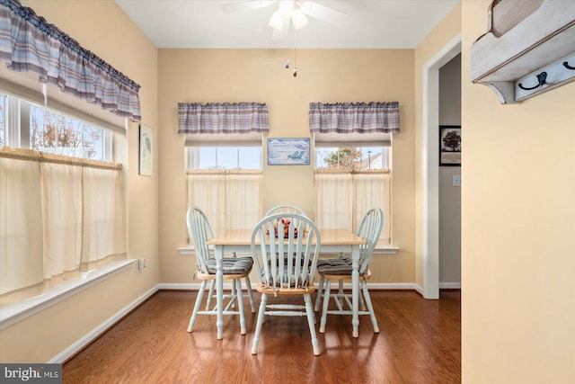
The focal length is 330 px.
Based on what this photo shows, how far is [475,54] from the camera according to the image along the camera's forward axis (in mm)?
1102

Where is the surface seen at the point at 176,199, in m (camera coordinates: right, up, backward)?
(-1.28, -0.08, -3.80)

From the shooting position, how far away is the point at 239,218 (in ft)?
12.5

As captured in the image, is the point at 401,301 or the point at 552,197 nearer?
the point at 552,197

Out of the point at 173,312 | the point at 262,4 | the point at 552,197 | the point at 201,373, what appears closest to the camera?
the point at 552,197

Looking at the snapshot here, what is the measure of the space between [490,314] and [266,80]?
3.22 metres

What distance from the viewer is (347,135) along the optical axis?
12.4ft

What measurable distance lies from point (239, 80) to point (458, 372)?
3372mm

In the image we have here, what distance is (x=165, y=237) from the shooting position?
3.81 meters

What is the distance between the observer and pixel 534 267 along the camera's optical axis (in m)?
1.07

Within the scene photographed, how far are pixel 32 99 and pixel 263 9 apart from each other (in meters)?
1.99

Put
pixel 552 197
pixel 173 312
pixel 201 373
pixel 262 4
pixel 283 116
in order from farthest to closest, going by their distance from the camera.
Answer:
pixel 283 116, pixel 173 312, pixel 262 4, pixel 201 373, pixel 552 197

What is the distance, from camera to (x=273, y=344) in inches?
94.7

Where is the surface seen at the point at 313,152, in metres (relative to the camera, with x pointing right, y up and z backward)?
(0.29, 0.45, -3.77)

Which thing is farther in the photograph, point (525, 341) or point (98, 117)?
point (98, 117)

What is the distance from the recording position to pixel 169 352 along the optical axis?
2299mm

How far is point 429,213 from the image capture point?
347 centimetres

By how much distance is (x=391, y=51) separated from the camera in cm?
379

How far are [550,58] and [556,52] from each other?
0.04 metres

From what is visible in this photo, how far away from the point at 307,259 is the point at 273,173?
1.69 meters

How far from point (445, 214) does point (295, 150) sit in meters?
1.88

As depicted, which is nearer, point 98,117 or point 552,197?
point 552,197

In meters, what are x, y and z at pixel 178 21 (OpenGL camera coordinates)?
(-1.06, 1.65, -3.18)
